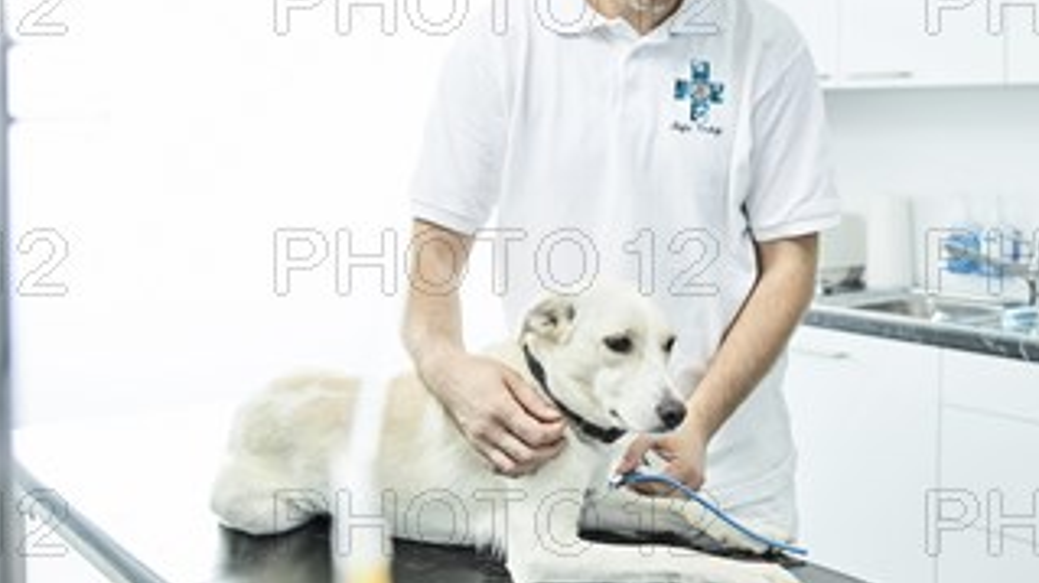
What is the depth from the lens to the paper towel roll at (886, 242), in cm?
347.3
